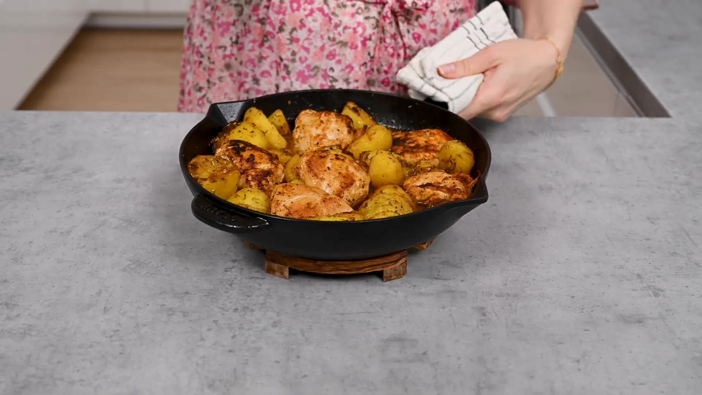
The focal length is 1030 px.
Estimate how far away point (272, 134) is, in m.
1.093
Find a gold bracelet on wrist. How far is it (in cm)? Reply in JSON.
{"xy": [557, 58], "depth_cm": 125.4}
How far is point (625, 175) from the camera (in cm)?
119.8
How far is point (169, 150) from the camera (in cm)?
123.9
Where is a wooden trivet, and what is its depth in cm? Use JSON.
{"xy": [340, 267], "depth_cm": 97.8}
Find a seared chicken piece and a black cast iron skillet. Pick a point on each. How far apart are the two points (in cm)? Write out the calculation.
Seared chicken piece: pixel (305, 202), depth ≈ 94.0 cm
Black cast iron skillet: pixel (331, 230), depth ≈ 89.7 cm
Offset across the image ≈ 3.5 cm
Depth offset = 94.0 - 89.7 = 4.3 cm
Straight-line distance = √(offset across the image² + depth offset²) = √(3.5² + 4.3²) = 5.5 cm
